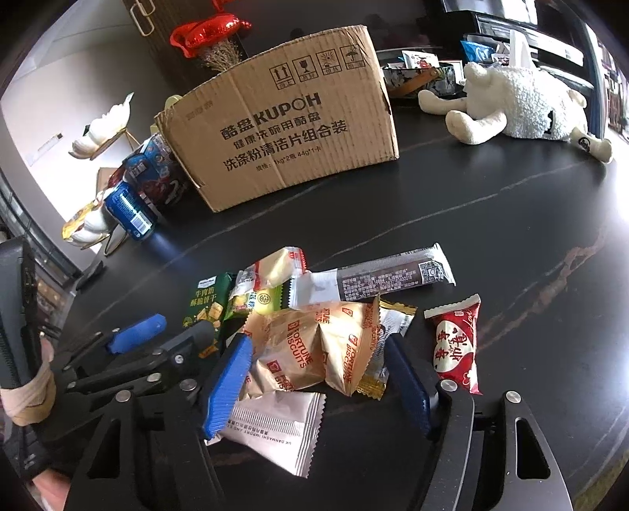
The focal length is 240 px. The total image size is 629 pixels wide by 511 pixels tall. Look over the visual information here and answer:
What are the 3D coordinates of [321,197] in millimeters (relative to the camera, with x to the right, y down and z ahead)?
(4, -74, 237)

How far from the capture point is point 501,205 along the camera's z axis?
0.158 metres

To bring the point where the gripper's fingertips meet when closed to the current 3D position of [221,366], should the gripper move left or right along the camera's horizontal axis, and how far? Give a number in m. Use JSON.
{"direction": "left", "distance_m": 0.040}

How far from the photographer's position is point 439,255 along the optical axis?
14.2 centimetres

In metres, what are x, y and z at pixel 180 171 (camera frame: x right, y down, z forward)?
(-0.258, -0.186, 0.375)

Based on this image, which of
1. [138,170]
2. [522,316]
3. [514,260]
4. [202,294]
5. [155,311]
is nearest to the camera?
[522,316]

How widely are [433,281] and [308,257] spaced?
0.098 metres

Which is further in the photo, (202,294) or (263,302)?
(202,294)

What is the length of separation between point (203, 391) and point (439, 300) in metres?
0.134

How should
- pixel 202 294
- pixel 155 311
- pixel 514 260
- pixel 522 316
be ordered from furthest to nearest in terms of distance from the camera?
pixel 155 311 > pixel 202 294 > pixel 514 260 > pixel 522 316

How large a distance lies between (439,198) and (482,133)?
0.132 metres

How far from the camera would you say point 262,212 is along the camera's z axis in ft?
0.845

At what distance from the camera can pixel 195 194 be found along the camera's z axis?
37.2 centimetres

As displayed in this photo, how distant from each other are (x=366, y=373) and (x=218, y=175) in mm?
244

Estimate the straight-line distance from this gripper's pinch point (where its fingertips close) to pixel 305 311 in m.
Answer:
0.016

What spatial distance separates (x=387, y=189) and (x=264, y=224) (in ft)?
0.415

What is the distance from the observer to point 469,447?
42 millimetres

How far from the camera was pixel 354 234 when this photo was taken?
192 mm

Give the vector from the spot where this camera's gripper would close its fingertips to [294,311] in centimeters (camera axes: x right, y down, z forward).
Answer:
(-1.4, -1.3, 0.6)

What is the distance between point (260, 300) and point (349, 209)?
0.367 ft

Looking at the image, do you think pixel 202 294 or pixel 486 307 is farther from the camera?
pixel 202 294

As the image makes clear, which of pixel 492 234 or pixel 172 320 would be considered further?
pixel 172 320

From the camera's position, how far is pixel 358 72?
0.157m

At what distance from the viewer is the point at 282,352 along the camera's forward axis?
111mm

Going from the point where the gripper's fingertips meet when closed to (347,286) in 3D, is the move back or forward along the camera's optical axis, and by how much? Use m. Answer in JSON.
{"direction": "forward", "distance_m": 0.020}

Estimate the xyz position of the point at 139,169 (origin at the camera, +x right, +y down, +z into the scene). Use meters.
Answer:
(-0.317, -0.180, 0.315)

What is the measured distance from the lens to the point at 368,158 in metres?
0.230
